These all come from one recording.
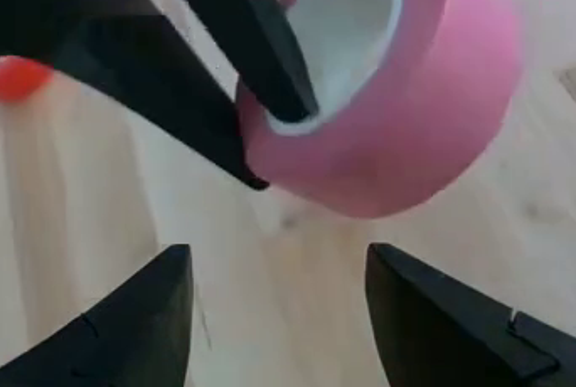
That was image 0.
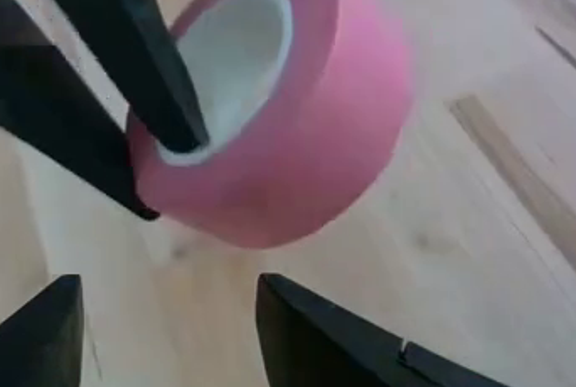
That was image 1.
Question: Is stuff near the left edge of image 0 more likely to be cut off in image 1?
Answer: Yes

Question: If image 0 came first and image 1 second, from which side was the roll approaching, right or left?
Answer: Right

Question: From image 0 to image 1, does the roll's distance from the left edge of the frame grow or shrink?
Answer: Shrink

